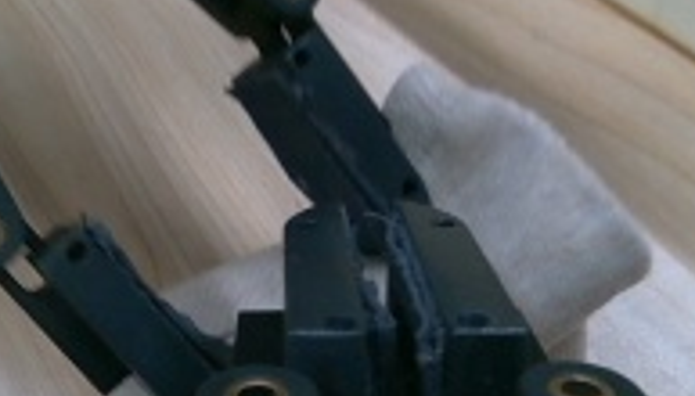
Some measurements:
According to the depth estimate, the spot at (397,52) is 19.7cm from the camera.
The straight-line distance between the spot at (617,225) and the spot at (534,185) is 1.1cm.
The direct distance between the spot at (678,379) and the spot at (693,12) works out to 8.1cm.
